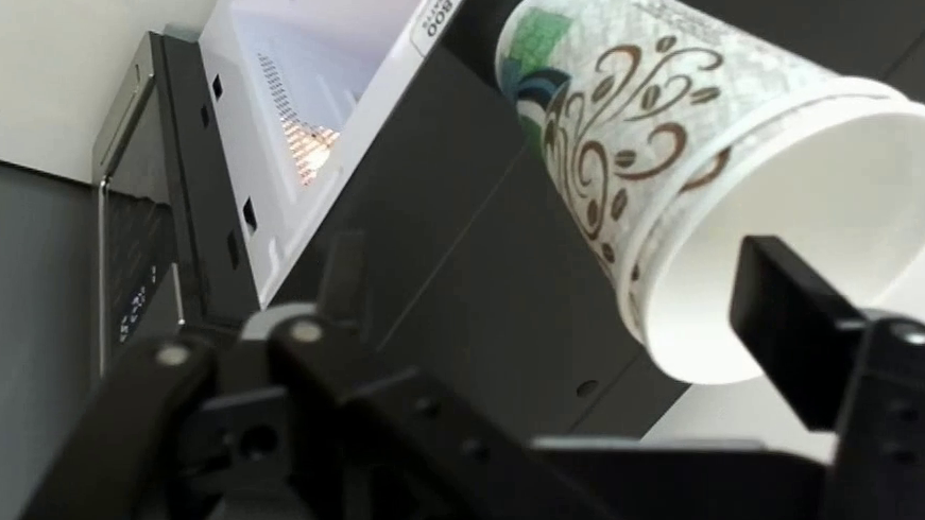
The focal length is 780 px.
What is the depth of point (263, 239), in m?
0.35
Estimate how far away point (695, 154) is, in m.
0.18
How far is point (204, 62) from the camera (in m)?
0.51
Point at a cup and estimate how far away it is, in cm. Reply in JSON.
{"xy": [702, 138], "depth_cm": 18.2}
